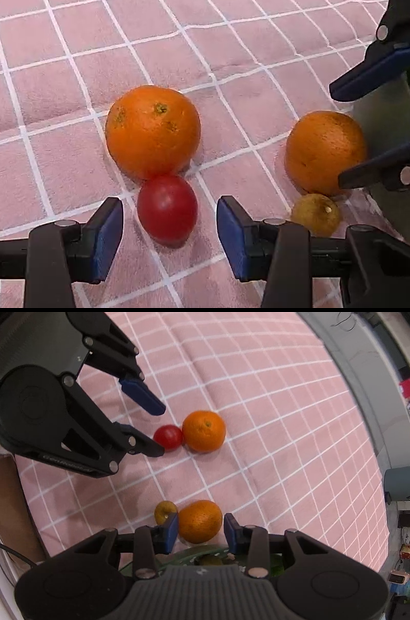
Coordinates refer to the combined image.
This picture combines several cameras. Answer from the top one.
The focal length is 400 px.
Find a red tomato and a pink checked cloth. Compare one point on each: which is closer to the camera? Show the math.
Red tomato: pixel (167, 209), depth ≈ 17.0 cm
Pink checked cloth: pixel (7, 11), depth ≈ 24.5 cm
Depths: 17.0 < 24.5
Closer: red tomato
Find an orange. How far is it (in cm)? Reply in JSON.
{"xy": [152, 130], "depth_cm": 17.7}
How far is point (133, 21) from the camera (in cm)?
26.1
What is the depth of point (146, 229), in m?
0.17
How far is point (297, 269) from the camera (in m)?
0.08
